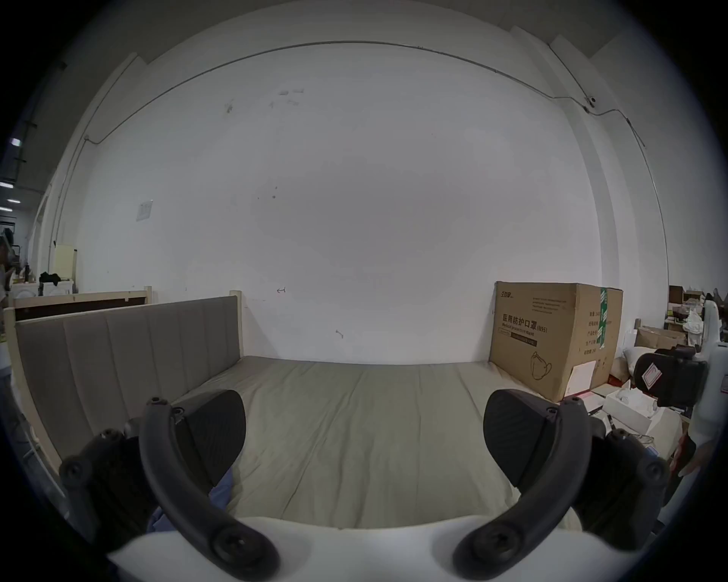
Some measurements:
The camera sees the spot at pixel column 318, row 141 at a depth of 1092 mm.
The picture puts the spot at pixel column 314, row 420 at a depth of 596 mm.
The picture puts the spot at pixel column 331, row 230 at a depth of 1123 mm.
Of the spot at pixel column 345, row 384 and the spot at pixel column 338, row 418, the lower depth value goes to the spot at pixel column 338, row 418.
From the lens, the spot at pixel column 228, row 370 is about 884 mm away.
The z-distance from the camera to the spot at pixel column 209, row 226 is 1098 mm.
